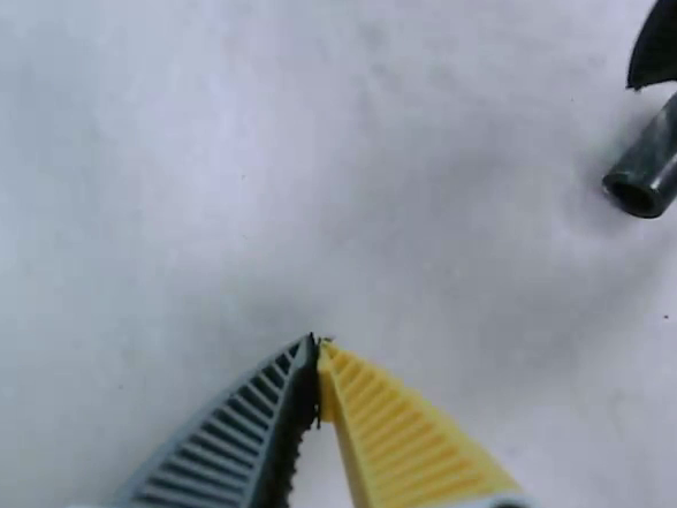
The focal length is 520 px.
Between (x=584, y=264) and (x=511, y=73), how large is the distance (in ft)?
0.199

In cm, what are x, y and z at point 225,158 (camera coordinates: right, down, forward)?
(-3.3, -2.8, 15.4)

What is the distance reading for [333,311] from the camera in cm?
14.3

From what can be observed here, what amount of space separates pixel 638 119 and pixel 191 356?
0.477 ft

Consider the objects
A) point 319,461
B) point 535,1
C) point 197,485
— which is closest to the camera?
point 197,485

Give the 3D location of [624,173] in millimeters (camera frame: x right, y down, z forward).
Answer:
(77, -22, 138)

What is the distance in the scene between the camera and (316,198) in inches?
5.91

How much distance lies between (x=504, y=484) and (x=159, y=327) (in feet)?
0.326

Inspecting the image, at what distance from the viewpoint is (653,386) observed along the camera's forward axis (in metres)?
0.137

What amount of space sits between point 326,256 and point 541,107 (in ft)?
0.255

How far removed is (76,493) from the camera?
5.34 inches

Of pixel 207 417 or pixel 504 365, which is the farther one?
pixel 504 365

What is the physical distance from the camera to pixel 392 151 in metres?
0.152

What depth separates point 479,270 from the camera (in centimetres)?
14.5

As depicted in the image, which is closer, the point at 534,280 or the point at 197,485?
the point at 197,485

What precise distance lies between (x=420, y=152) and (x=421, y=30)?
1.55 inches

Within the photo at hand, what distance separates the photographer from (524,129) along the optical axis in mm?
153

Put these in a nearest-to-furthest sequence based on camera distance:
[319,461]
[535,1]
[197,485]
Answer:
[197,485] < [319,461] < [535,1]

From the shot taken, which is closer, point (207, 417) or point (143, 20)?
point (207, 417)

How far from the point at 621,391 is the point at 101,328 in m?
0.141

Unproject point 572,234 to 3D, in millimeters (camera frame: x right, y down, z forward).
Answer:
(66, -6, 146)

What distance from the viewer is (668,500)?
0.430 ft

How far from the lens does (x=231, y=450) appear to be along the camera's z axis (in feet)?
0.289
